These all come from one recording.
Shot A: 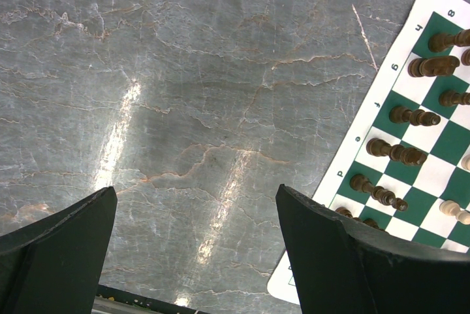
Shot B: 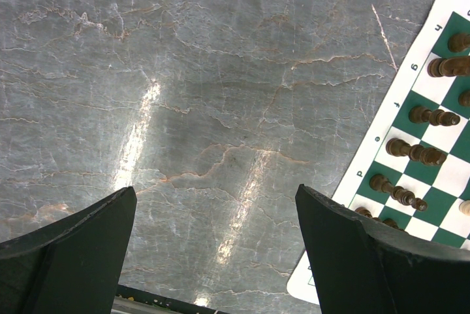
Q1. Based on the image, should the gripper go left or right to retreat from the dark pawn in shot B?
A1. Left.

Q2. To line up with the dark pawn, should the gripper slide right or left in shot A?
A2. Right.

